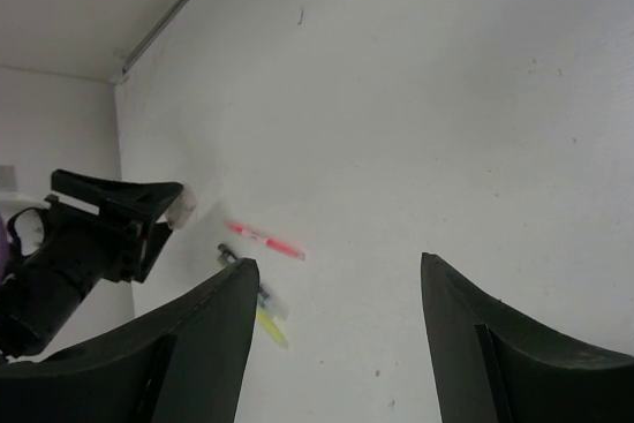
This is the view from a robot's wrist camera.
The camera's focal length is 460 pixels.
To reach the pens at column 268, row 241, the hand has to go left.
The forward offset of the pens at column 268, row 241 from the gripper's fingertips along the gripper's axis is 21 centimetres.
